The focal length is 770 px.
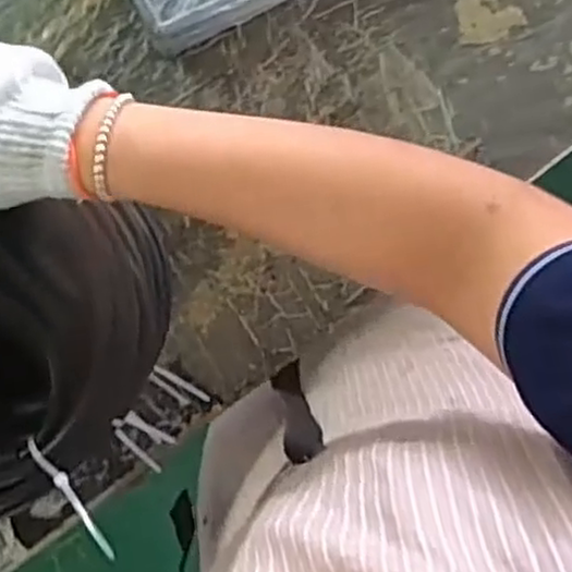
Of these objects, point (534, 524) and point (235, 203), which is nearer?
point (534, 524)

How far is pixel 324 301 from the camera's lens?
2.039ft

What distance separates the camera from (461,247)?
340 millimetres

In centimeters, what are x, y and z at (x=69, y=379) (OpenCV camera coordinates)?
(-13.0, 5.4, 46.0)

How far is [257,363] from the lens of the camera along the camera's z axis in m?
0.620

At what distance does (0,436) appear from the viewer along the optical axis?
50.4 cm

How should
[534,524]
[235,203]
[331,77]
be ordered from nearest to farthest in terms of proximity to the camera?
[534,524], [235,203], [331,77]

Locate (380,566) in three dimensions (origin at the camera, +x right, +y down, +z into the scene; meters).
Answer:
(0.028, 0.083, 0.255)

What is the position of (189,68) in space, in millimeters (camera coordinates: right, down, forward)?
(-78, -176, 593)

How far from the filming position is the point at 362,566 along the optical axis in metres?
0.258

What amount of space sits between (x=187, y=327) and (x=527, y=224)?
0.343 m

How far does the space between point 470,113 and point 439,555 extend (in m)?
0.439

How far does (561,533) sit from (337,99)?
0.419 m

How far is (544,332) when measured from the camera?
0.292 metres

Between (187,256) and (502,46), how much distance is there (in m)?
0.308

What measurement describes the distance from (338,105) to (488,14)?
0.146 m

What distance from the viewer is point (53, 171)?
0.359m

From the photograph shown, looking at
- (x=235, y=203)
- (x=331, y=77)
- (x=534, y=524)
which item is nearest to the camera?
(x=534, y=524)

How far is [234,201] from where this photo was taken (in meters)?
0.365

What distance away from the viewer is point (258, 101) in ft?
1.970

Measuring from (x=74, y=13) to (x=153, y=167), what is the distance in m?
0.289

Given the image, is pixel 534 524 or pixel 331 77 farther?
pixel 331 77
